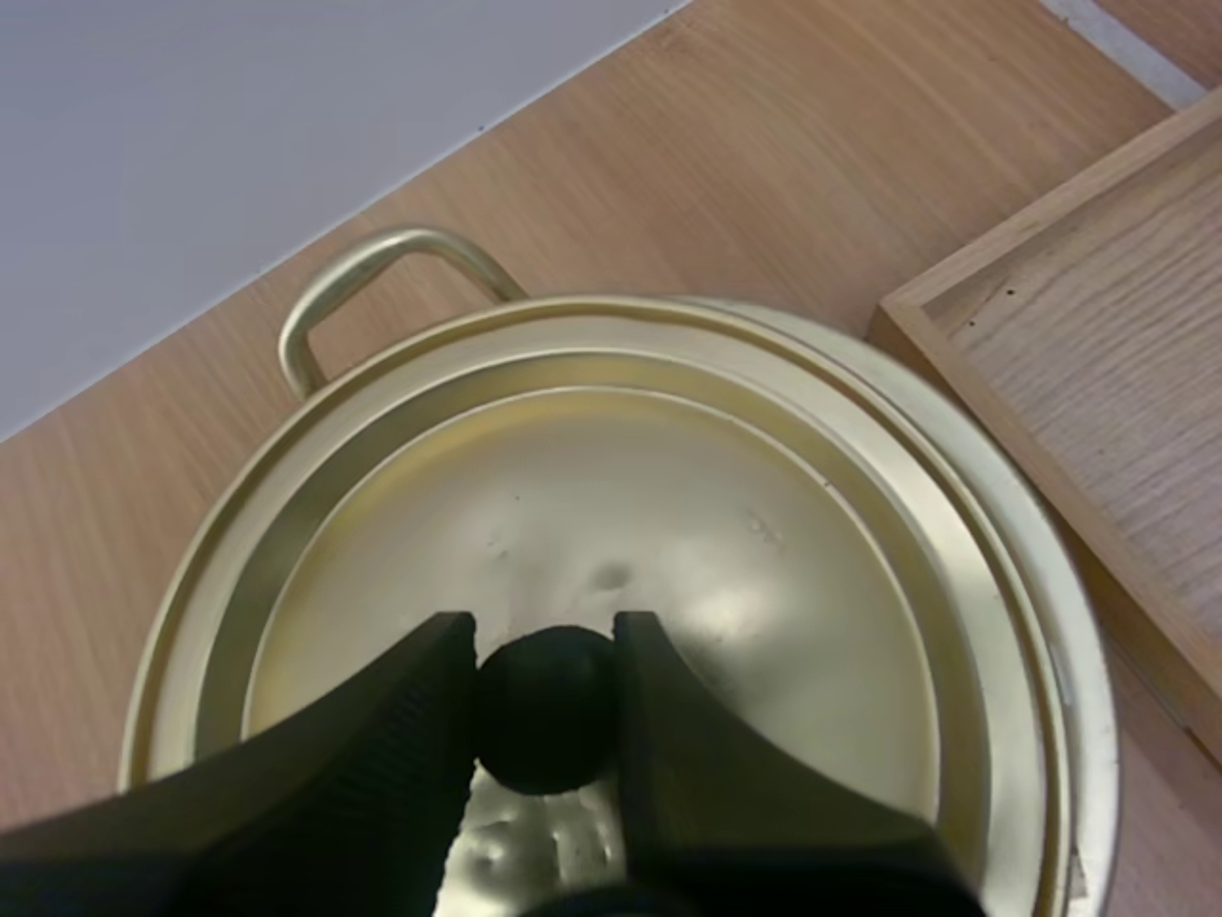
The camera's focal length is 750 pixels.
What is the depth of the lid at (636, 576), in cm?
14.5
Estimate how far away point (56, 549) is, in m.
0.254
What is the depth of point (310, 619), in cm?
15.1
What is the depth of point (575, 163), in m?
0.266
